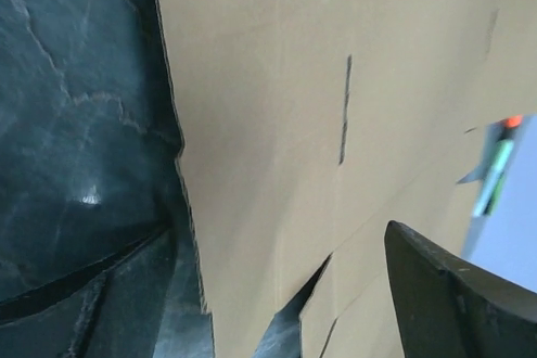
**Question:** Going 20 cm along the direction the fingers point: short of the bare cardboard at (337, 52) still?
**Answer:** Nope.

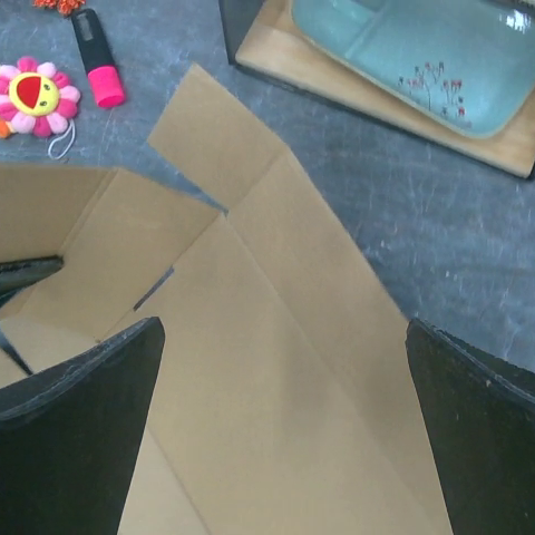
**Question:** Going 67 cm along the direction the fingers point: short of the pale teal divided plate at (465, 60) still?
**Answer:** Nope.

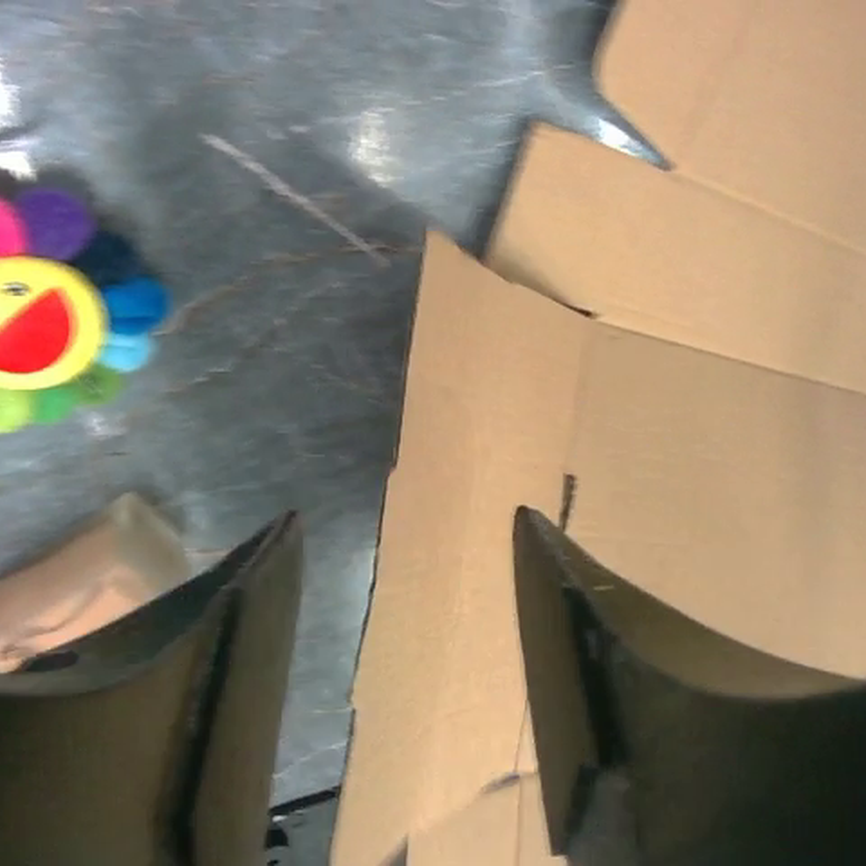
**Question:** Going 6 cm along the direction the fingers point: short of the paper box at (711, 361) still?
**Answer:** Yep.

